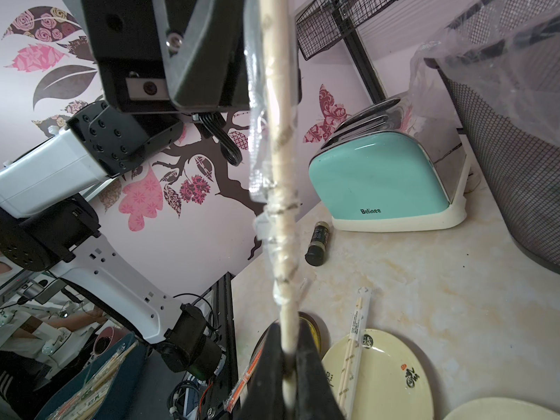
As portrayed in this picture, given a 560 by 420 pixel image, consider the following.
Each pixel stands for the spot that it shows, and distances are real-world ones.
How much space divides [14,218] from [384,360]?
50.1 centimetres

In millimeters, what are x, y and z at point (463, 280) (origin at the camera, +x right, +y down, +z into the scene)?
(260, 93, 324)

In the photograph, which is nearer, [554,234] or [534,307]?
[554,234]

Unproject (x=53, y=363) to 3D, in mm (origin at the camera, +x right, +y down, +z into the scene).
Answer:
(-985, 626, 1093)

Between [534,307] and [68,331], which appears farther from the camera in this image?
[68,331]

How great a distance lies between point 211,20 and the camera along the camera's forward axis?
7.5 cm

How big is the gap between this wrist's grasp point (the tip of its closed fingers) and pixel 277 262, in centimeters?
3.8

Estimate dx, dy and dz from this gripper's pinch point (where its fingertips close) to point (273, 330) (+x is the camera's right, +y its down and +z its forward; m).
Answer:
(-0.007, -0.006, -0.007)

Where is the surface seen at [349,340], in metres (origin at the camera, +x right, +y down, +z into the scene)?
(0.102, 0.178, 0.346)

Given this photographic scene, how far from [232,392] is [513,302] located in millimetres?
427

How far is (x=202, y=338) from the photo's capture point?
48.0 centimetres

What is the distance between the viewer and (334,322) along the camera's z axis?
16.29 inches

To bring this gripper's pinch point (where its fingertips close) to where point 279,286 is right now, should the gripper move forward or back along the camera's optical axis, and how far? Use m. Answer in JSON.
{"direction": "back", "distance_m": 0.018}

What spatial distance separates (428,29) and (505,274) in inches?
20.09

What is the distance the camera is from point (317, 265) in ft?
1.766

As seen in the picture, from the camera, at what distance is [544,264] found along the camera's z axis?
0.271 metres

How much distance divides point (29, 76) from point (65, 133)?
0.549 meters

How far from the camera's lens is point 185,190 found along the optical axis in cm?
71.3

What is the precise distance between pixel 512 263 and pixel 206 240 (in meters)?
0.717

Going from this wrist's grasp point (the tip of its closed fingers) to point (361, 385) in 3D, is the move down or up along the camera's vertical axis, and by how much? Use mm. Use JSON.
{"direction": "down", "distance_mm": 168}

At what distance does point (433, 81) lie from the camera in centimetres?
26.2

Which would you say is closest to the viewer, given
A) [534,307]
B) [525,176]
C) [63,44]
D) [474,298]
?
[525,176]

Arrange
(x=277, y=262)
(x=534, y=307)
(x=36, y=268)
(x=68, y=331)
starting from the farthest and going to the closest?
(x=68, y=331)
(x=36, y=268)
(x=534, y=307)
(x=277, y=262)

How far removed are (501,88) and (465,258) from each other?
26.3 centimetres

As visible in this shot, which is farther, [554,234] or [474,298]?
[474,298]

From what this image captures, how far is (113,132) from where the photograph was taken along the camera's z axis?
0.681 feet

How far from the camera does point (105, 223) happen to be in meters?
0.683
